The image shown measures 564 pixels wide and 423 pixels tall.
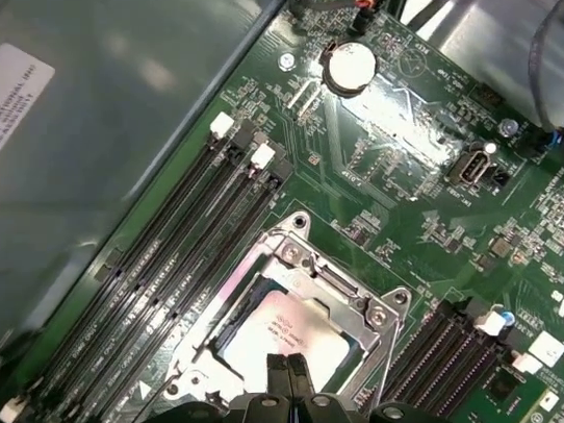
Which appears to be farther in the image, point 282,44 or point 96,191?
point 282,44

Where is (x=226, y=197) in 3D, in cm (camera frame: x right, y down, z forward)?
(-2.4, -0.6, 17.7)

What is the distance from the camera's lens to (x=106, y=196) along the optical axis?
0.151 meters

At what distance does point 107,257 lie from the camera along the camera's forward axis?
0.179 m

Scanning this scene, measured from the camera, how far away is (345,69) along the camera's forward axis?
0.174 metres

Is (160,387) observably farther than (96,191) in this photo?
Yes

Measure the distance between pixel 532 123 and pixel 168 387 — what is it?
0.198 metres

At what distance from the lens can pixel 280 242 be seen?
0.588 ft

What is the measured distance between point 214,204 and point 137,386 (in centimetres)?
8.9

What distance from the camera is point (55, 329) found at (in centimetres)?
17.9

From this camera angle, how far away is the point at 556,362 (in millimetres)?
188

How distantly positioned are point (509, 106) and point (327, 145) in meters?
0.082

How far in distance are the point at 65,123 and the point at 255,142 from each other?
3.22 inches

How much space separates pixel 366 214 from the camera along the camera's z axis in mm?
182

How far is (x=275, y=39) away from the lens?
17.8 cm

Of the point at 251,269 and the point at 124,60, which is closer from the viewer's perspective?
the point at 124,60

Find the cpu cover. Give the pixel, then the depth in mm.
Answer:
(347, 290), 177 mm

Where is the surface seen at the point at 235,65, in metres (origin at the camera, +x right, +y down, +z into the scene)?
(-0.020, -0.064, 0.178)
